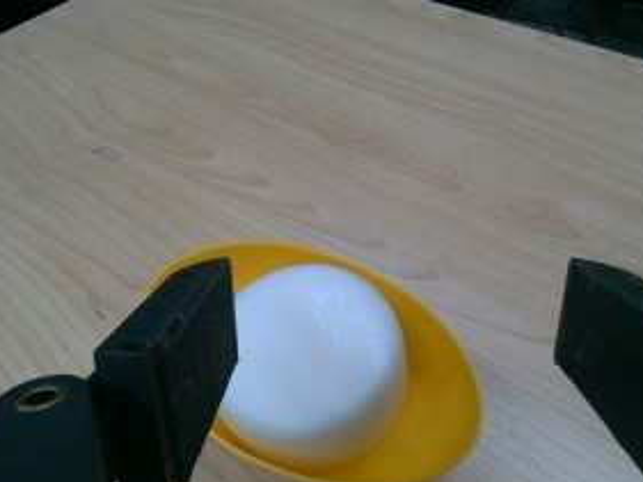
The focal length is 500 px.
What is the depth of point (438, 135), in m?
0.309
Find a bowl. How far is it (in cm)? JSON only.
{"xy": [429, 439], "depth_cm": 15.6}
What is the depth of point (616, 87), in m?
0.323
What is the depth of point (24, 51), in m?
0.421
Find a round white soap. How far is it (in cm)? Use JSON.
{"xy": [314, 394], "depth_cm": 14.6}
